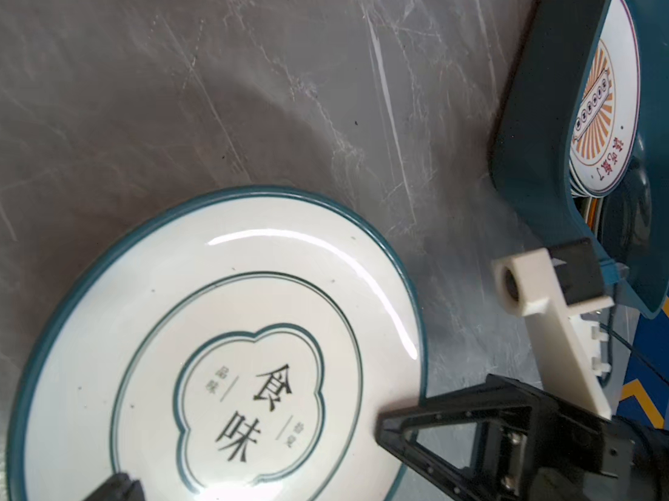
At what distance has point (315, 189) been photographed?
9.76 inches

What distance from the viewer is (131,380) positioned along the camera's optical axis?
148 millimetres

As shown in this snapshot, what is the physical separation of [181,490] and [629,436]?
192 mm

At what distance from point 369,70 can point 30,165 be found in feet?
0.625

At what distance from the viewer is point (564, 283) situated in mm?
214

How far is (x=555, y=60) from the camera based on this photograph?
0.320m

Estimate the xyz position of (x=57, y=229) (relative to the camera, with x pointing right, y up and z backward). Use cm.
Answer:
(-11.6, 0.8, -17.1)

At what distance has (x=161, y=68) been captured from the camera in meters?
0.189

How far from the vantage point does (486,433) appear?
21.9 centimetres

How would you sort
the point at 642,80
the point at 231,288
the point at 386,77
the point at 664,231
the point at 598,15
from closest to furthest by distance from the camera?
the point at 231,288 < the point at 386,77 < the point at 598,15 < the point at 642,80 < the point at 664,231

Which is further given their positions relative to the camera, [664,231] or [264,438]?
[664,231]

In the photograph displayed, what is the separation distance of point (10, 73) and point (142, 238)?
0.274ft

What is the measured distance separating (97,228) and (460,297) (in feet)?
0.916

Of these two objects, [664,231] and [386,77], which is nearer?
[386,77]

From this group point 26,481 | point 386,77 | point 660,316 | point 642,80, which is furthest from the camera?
point 660,316

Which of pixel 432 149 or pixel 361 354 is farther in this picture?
pixel 432 149

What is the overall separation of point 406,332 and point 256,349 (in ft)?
0.265

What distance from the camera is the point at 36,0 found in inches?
6.28

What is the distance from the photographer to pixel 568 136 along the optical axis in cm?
28.6

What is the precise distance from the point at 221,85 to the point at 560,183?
0.782 feet

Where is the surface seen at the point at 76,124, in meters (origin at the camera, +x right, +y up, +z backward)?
(-0.107, 0.049, -0.171)

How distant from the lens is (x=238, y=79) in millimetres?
212

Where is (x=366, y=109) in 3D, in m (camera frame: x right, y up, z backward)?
(0.020, 0.084, -0.266)
